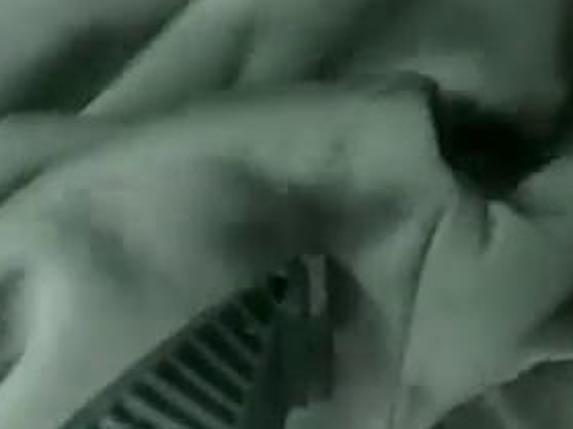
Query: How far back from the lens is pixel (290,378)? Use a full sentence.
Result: Pixel (290,378) sits 121mm from the camera.
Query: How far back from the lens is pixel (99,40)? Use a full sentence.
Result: Pixel (99,40) sits 121mm from the camera.
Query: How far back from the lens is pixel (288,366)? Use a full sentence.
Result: Pixel (288,366) sits 120mm from the camera.
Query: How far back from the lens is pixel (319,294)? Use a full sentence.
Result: Pixel (319,294) sits 122mm from the camera.
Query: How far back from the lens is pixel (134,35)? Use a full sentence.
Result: Pixel (134,35) sits 121mm from the camera.
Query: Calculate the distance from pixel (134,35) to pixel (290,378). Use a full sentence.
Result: Measured in 3D, the distance from pixel (134,35) to pixel (290,378) is 48mm.
